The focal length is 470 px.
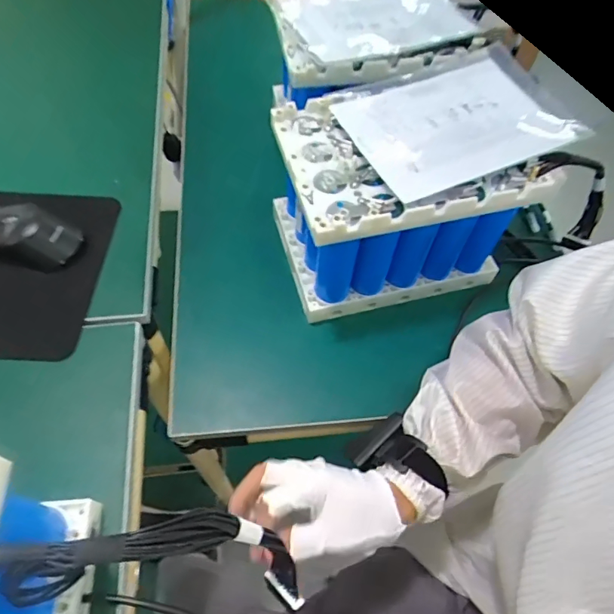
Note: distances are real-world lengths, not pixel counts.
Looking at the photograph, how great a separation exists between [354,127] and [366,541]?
1.228ft

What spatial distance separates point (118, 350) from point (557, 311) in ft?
1.331

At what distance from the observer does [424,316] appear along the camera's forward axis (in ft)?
1.825

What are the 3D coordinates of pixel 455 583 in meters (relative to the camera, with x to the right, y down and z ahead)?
(0.153, 0.284, 0.482)

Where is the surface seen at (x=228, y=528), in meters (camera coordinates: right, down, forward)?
(-0.040, 0.113, 0.240)

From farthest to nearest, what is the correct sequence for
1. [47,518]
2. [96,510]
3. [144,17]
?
[144,17] > [96,510] > [47,518]

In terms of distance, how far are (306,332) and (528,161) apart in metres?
0.288

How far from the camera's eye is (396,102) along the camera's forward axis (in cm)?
48.8

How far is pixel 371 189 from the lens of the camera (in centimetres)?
44.4

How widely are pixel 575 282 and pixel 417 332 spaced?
7.33 inches

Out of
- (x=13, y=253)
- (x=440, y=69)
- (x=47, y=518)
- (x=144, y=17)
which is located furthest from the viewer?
(x=144, y=17)

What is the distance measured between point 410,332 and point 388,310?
3.6 cm

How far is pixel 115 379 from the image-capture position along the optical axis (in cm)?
47.7

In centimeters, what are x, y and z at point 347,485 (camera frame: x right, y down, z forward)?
(3.3, 14.6, 38.2)

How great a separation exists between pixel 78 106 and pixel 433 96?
28.17 inches

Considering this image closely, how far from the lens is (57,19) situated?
0.778 meters

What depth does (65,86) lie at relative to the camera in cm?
87.1

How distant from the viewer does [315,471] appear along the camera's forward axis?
15.62 inches

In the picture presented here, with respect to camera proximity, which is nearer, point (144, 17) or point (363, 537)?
point (363, 537)

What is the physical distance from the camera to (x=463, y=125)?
48.0 cm

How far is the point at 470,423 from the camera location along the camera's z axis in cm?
41.6

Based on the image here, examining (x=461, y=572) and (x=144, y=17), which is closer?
(x=461, y=572)

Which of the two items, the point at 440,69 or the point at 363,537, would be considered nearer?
the point at 363,537
